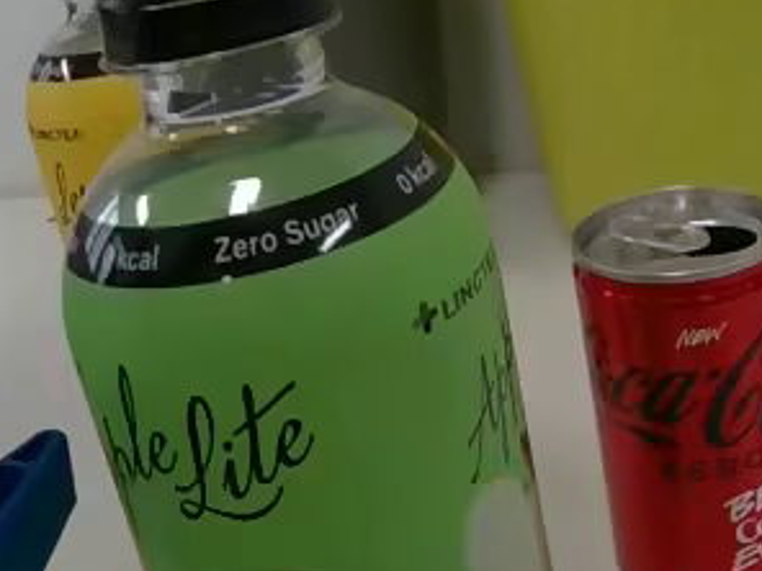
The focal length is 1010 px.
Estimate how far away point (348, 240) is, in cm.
12.2
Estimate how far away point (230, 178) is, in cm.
12.5
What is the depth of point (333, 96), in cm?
13.8
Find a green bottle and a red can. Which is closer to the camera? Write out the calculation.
Green bottle: at (292, 345), depth ≈ 12.0 cm
Red can: at (691, 327), depth ≈ 22.9 cm
Comparison: 12.0 < 22.9
Answer: green bottle
